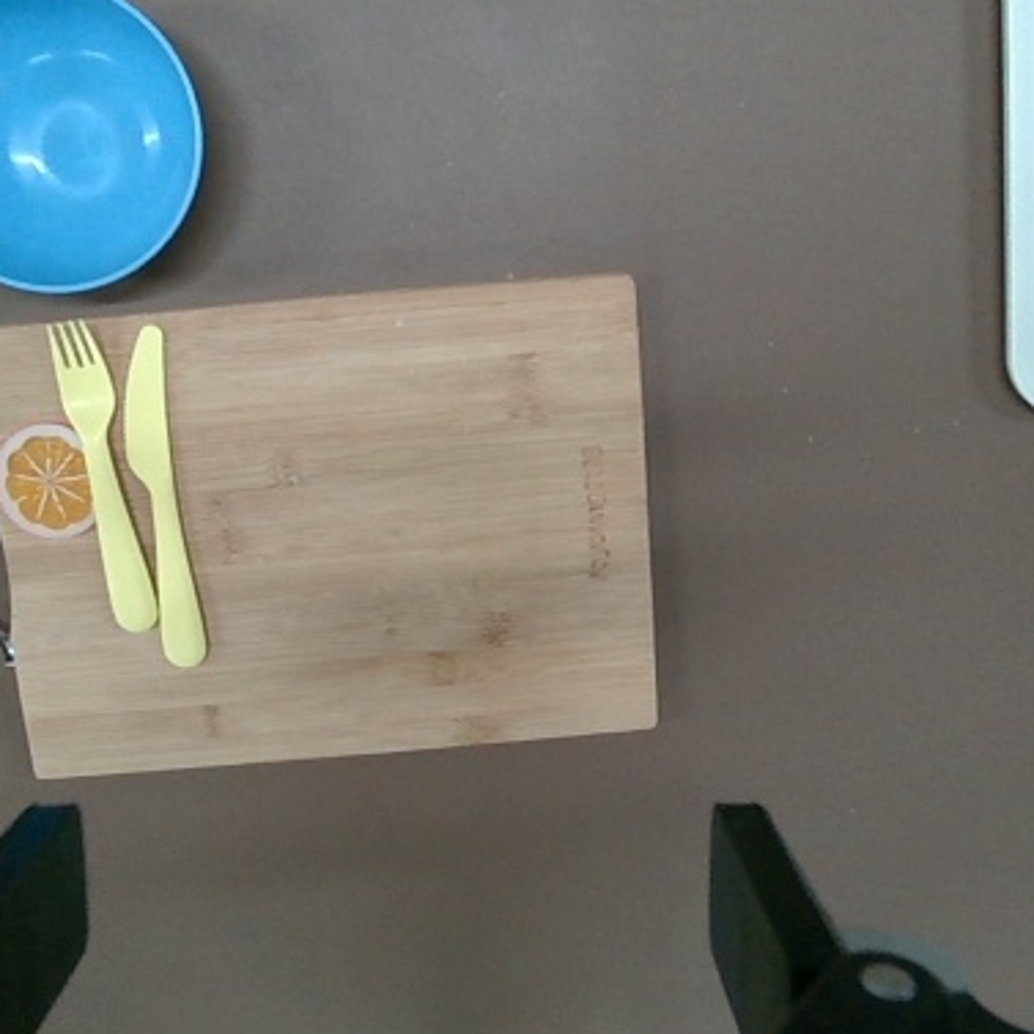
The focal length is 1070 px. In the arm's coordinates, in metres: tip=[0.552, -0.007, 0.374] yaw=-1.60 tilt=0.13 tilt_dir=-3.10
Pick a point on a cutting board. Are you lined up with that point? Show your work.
Cutting board: at (412, 467)
Going straight down, the gripper lands at: (438, 394)
Gap right in the picture ≈ -0.014 m
Gap up in the picture ≈ -0.036 m
Picture right, in the arm's axes = (cos(yaw), sin(yaw)) = (cos(-1.60), sin(-1.60)) = (-0.029, -1.000)
Picture up, in the arm's axes = (-sin(yaw), cos(yaw)) = (1.000, -0.029)
Move = gap right × picture right + gap up × picture up = -0.014 × (-0.029, -1.000) + (-0.036) × (1.000, -0.029) = (-0.036, 0.015) m
Goal = tip + move = (0.552, -0.007) + (-0.036, 0.015) = (0.516, 0.008) m
Distance to move = √((-0.036)² + 0.015²) = 0.039 m
Lined up (within 0.02 m)? 0.039 ≥ 0.02, so no
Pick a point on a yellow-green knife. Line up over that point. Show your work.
Yellow-green knife: at (143, 393)
Going straight down, the gripper lands at: (438, 394)
Gap right in the picture ≈ -0.144 m
Gap up in the picture ≈ 0.004 m
Picture right, in the arm's axes = (cos(yaw), sin(yaw)) = (cos(-1.60), sin(-1.60)) = (-0.029, -1.000)
Picture up, in the arm's axes = (-sin(yaw), cos(yaw)) = (1.000, -0.029)
Move = gap right × picture right + gap up × picture up = -0.144 × (-0.029, -1.000) + 0.004 × (1.000, -0.029) = (0.008, 0.144) m
Goal = tip + move = (0.552, -0.007) + (0.008, 0.144) = (0.560, 0.137) m
Distance to move = √(0.008² + 0.144²) = 0.144 m
Lined up before moving (within 0.02 m)? 0.144 ≥ 0.02, so no
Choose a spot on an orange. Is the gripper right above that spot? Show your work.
Orange: at (39, 467)
Going straight down, the gripper lands at: (438, 394)
Gap right in the picture ≈ -0.198 m
Gap up in the picture ≈ -0.032 m
Picture right, in the arm's axes = (cos(yaw), sin(yaw)) = (cos(-1.60), sin(-1.60)) = (-0.029, -1.000)
Picture up, in the arm's axes = (-sin(yaw), cos(yaw)) = (1.000, -0.029)
Move = gap right × picture right + gap up × picture up = -0.198 × (-0.029, -1.000) + (-0.032) × (1.000, -0.029) = (-0.026, 0.199) m
Goal = tip + move = (0.552, -0.007) + (-0.026, 0.199) = (0.526, 0.192) m
Distance to move = √((-0.026)² + 0.199²) = 0.201 m
Lined up (within 0.02 m)? 0.201 ≥ 0.02, so no
